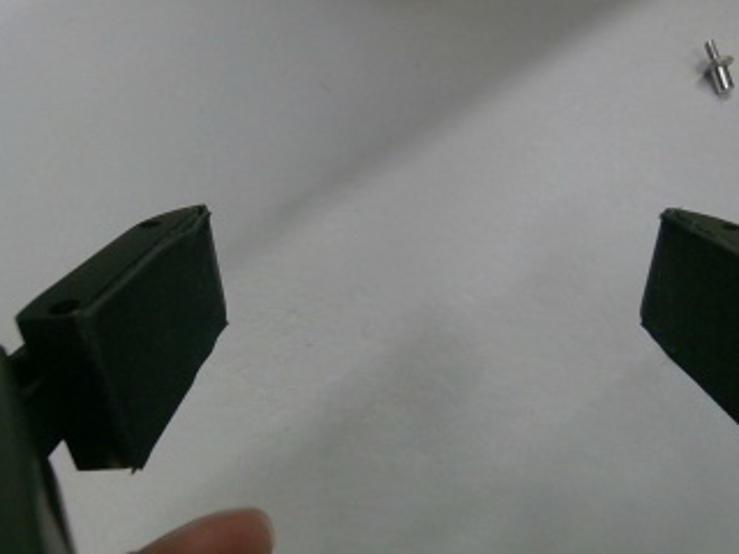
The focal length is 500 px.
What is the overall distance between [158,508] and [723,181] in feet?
0.64

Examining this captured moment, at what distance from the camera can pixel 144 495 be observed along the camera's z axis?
5.63 inches

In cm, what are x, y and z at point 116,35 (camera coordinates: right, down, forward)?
(-11.1, -10.6, 22.7)

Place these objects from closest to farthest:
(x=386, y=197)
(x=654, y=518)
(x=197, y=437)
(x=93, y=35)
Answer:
(x=654, y=518) < (x=197, y=437) < (x=386, y=197) < (x=93, y=35)

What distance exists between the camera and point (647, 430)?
0.414ft

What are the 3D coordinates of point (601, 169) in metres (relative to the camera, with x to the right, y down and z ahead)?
(0.076, -0.035, 0.160)

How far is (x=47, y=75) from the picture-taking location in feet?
0.73

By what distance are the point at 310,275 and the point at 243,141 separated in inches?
2.51

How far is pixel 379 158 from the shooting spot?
0.18 metres

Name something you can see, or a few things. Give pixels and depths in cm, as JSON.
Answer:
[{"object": "small metal pin", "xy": [719, 70], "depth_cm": 16.1}]

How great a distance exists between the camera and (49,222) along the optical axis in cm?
18.9

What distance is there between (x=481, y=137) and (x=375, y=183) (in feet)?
0.13

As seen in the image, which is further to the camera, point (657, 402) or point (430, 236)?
point (430, 236)

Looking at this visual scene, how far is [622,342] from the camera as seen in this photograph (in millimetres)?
136

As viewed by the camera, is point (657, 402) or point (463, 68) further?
point (463, 68)

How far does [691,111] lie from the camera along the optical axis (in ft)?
0.53

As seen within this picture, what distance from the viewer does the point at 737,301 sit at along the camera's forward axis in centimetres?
7.2

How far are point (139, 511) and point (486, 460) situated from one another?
0.10m
